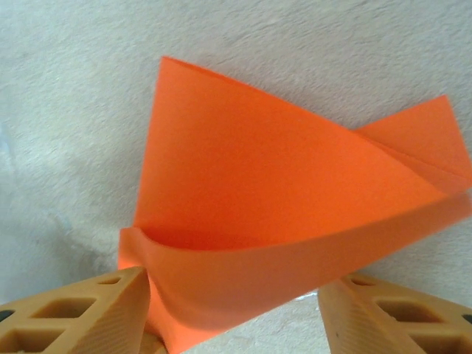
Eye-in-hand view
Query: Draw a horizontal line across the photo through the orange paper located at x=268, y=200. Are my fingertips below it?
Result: yes
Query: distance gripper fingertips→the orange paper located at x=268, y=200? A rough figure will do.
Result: 0.03 metres
